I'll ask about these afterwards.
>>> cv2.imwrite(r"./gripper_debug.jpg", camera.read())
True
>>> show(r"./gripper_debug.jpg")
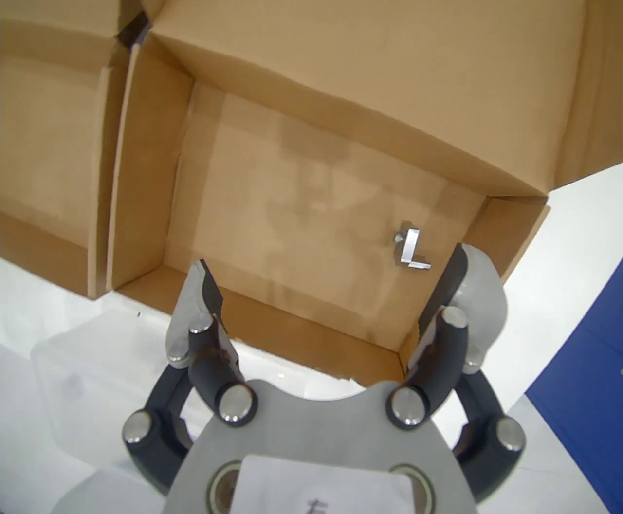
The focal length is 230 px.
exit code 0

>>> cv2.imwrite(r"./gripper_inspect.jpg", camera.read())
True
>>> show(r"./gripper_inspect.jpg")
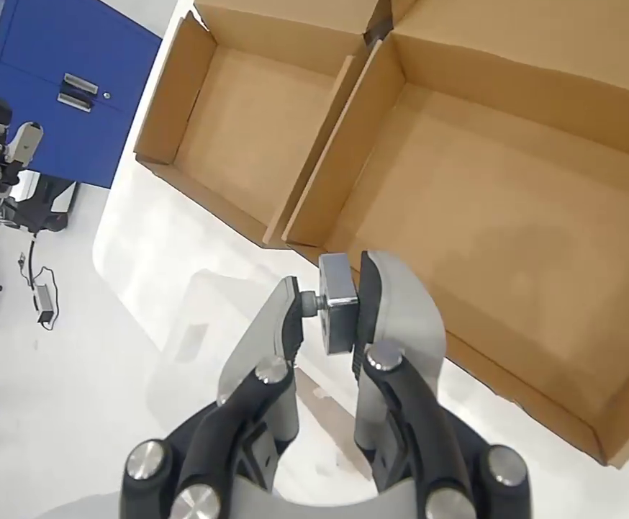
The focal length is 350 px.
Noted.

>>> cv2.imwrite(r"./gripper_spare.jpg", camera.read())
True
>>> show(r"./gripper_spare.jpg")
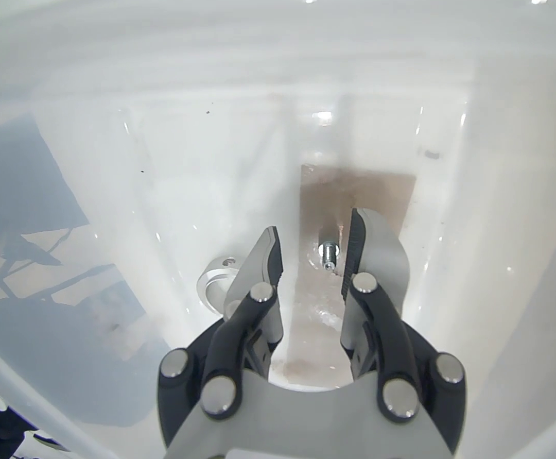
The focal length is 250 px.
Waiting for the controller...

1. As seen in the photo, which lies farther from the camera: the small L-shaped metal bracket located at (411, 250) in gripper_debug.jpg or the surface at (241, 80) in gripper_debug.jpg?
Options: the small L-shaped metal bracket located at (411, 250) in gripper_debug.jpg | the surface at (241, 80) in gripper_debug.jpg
the small L-shaped metal bracket located at (411, 250) in gripper_debug.jpg
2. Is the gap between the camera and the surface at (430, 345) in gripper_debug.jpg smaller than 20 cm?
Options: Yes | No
Yes
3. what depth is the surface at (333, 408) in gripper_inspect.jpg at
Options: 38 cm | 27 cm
38 cm
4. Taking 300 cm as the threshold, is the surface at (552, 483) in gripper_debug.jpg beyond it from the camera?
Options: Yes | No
No
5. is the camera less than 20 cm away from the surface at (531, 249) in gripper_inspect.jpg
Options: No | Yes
No
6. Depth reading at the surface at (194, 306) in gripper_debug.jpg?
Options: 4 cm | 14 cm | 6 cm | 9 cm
9 cm
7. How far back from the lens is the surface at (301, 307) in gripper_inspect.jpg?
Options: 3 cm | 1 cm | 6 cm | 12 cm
12 cm
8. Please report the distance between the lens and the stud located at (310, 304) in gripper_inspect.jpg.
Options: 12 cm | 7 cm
12 cm
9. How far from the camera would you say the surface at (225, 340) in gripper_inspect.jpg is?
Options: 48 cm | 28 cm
48 cm
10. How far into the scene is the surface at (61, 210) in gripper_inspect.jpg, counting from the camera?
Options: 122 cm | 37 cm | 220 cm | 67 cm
220 cm
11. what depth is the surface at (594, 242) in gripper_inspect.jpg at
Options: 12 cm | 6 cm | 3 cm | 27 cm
27 cm
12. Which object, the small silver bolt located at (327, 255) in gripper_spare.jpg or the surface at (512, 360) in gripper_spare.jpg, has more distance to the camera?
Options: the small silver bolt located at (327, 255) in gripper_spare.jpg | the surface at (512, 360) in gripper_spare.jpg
the surface at (512, 360) in gripper_spare.jpg
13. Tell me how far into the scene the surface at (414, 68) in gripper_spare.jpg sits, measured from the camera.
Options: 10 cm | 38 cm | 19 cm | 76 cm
10 cm
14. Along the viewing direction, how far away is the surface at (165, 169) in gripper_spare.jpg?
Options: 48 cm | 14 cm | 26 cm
14 cm
